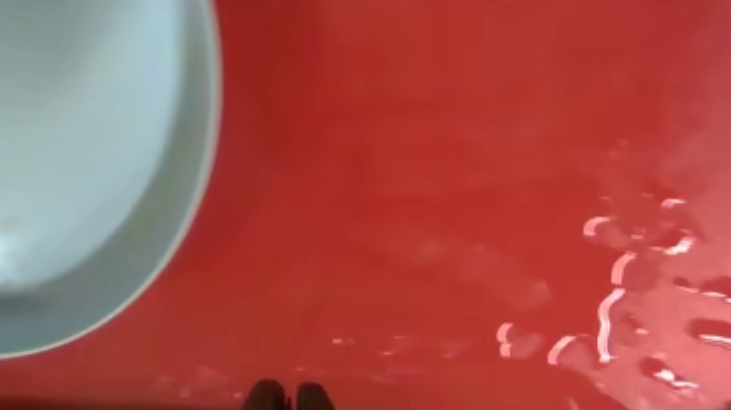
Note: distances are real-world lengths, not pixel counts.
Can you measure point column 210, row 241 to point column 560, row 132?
10.9 centimeters
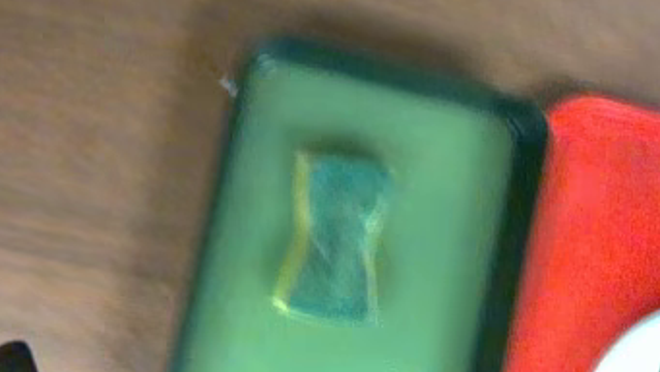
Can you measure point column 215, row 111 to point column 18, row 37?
12.3 centimeters
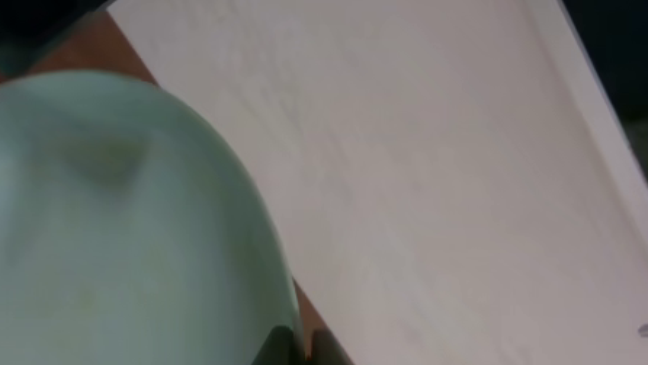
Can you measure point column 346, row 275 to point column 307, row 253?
5.5 centimeters
